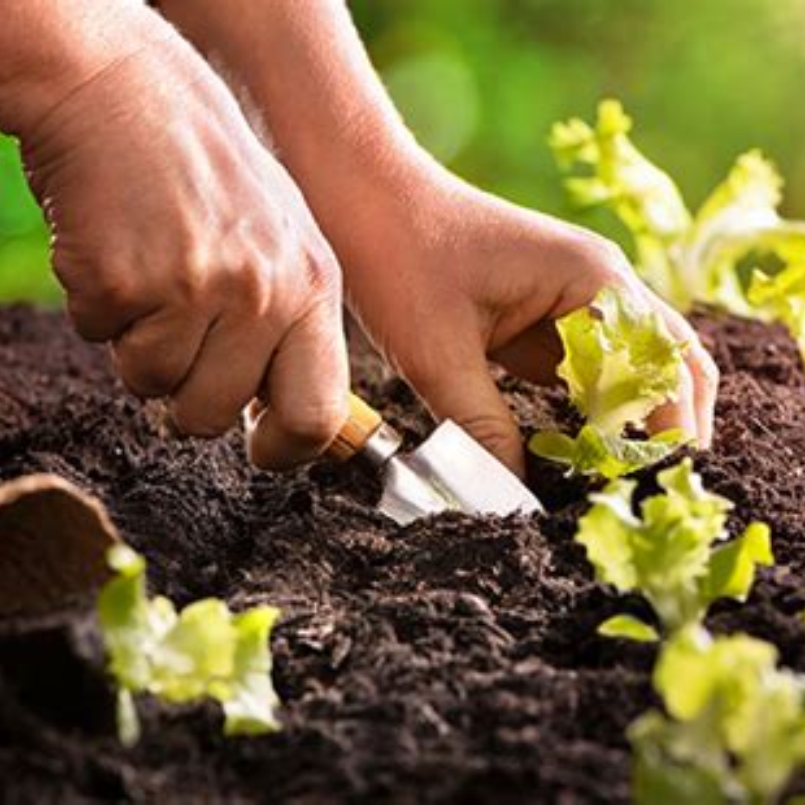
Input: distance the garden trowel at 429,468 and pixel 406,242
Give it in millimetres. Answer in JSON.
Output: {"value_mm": 114}
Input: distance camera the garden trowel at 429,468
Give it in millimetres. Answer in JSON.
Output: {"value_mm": 1172}
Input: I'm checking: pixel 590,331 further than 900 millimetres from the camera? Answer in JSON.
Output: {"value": true}
